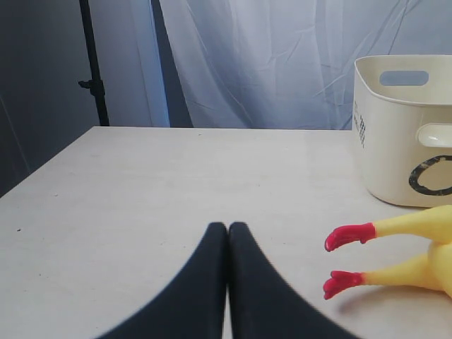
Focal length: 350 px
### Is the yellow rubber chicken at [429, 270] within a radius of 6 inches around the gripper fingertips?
no

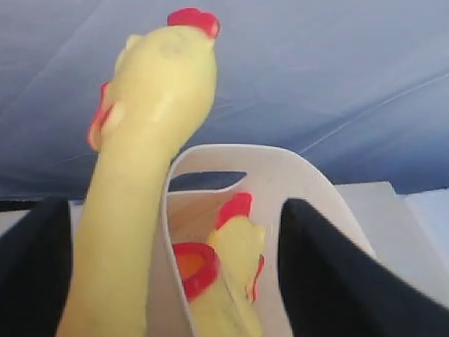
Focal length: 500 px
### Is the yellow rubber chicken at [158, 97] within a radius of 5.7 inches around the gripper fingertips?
yes

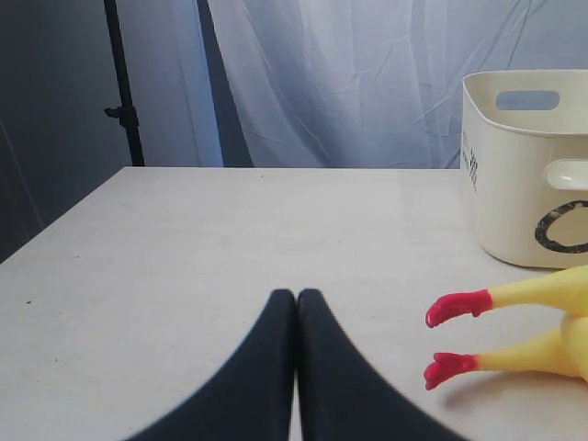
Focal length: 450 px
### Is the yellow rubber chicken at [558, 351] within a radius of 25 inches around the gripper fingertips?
yes

